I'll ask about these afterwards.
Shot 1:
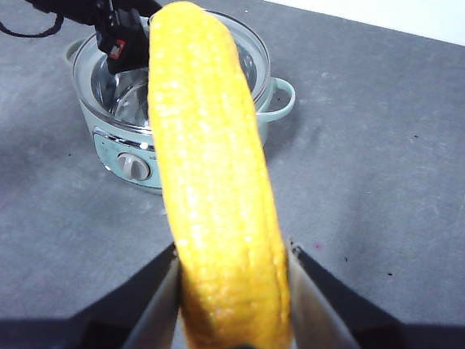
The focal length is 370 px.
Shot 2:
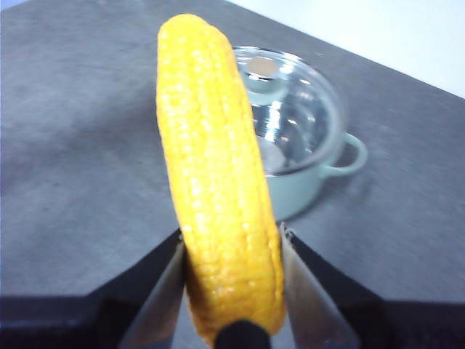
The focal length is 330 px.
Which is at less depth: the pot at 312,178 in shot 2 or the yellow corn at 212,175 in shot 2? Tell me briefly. Pretty sure it's the yellow corn.
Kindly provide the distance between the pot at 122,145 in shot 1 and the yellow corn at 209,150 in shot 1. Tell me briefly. Roughly 319 mm in a straight line.
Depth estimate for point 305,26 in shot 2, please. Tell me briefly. Maybe 774 mm.
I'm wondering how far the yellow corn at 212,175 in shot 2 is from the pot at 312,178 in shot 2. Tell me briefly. 304 mm or so.
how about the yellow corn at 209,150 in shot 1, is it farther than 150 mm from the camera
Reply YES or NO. NO
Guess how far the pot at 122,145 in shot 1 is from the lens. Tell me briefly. The depth is 409 mm.
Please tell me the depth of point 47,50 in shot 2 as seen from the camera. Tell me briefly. I'd say 665 mm.
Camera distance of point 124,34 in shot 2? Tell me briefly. 720 mm, roughly.
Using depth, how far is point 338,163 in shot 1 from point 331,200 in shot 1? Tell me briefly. 68 mm or so.
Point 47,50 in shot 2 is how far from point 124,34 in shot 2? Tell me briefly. Roughly 158 mm.
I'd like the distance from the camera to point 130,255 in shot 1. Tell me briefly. It's roughly 449 mm from the lens.
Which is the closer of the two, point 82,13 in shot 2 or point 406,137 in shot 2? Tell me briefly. Point 406,137 in shot 2 is the nearer one.
